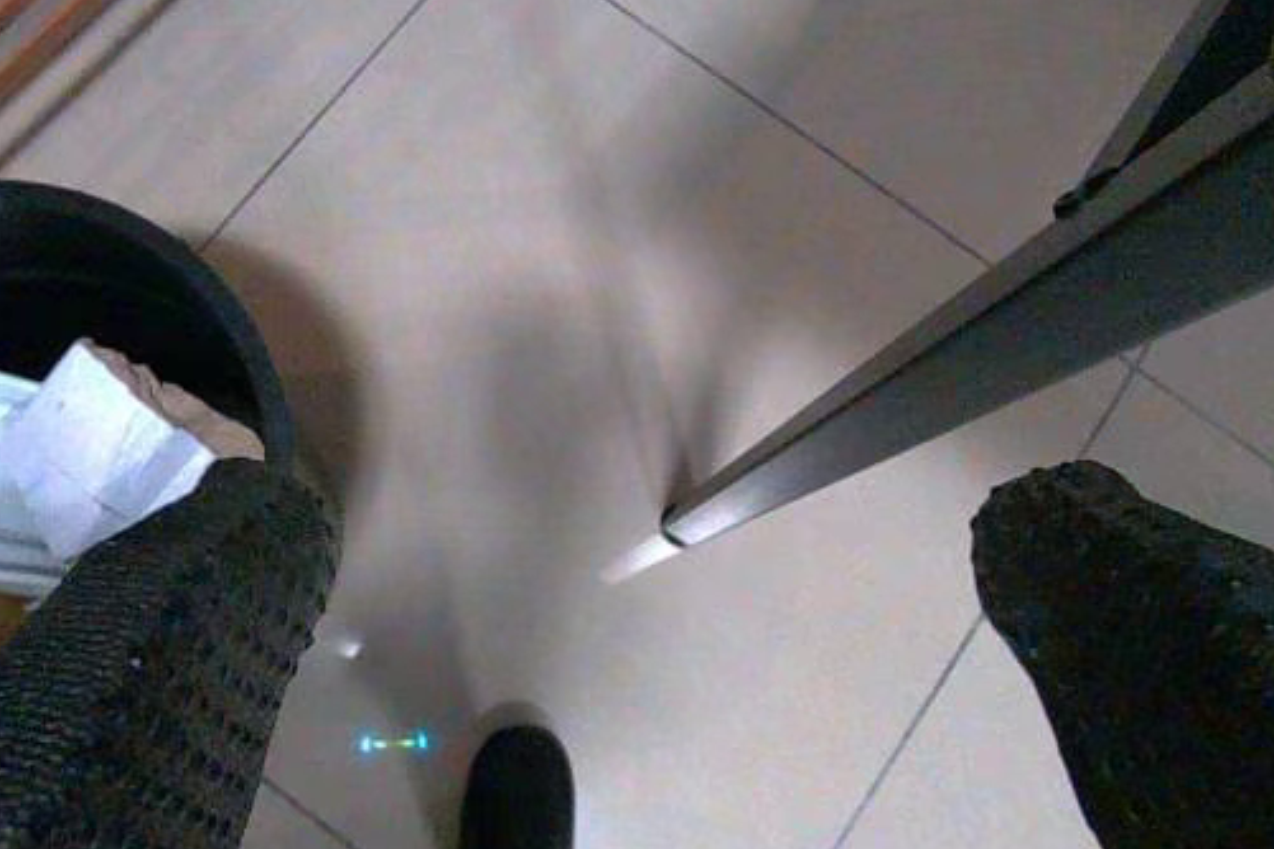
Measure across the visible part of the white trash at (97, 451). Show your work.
Actual span ~ 8.7 cm
Opposite edges: (29, 518), (147, 403)
Span in the image = sqrt((147 - 29)**2 + (518 - 403)**2) = 165 px
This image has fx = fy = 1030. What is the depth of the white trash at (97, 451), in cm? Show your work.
Distance from the camera = focal length * actual span / span in the image = 1030 * 8.7 / 165 = 54.3 cm
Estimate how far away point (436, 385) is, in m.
0.69
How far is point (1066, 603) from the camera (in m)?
0.09
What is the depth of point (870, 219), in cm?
72.6
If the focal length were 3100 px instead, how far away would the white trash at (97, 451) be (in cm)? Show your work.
Distance from the camera = focal length * actual span / span in the image = 3100 * 8.7 / 165 = 163.5 cm
